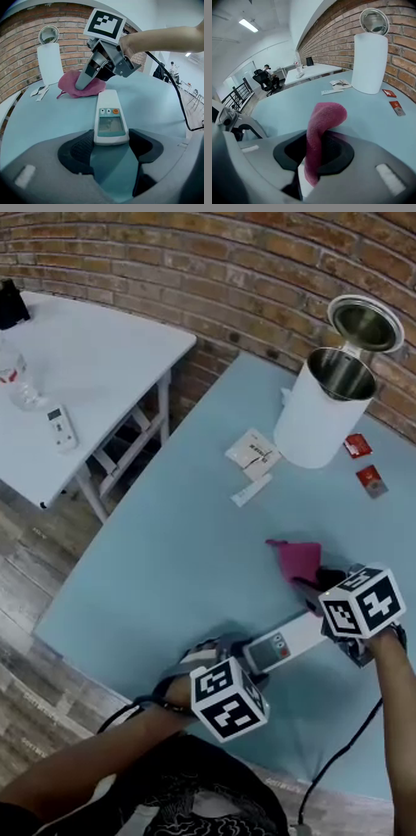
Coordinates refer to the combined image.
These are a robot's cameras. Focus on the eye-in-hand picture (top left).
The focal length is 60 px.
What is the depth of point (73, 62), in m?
0.447
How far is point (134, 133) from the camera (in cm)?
7.1
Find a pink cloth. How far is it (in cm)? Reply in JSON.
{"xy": [68, 81], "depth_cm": 14.1}
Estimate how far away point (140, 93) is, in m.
0.218
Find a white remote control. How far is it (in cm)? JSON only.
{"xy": [110, 117], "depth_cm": 10.2}
